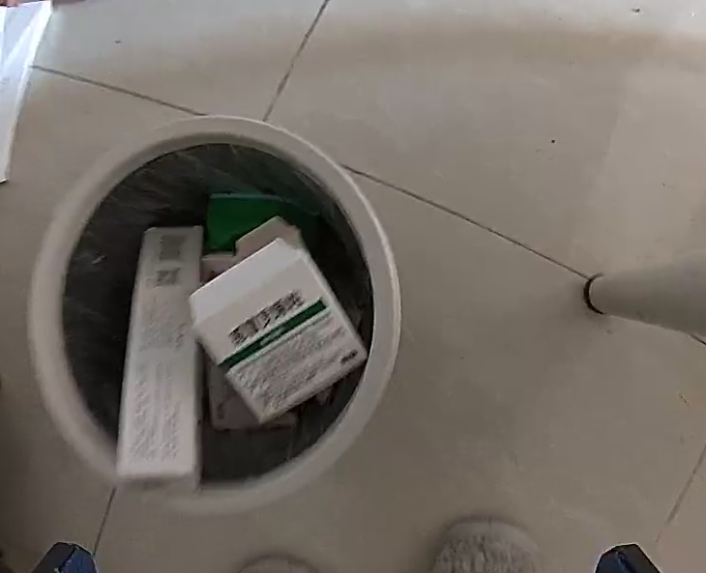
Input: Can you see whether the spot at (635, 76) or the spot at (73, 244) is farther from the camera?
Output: The farther one is the spot at (635, 76).
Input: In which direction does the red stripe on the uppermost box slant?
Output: The stripe is green, not red; it slants upward to the right.
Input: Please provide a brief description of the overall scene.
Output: The photograph looks down on a light tiled floor, where a round white bin with a dark interior holds several discarded cardboard boxes. A pale cylindrical object extends in from the right edge, and two fuzzy rounded shapes appear at the bottom. Small dark gripper tips are visible in the lower corners.
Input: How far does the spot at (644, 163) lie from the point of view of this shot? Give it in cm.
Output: I'd say 58.3 cm.
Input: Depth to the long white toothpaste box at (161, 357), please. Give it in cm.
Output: 33.6 cm.
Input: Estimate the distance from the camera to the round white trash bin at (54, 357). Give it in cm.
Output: Approximately 33.3 cm.
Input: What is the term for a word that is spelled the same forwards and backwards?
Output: A palindrome.
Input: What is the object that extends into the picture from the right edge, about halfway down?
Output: It is a pale, cylindrical, leg-like object with a dark ring near its end.
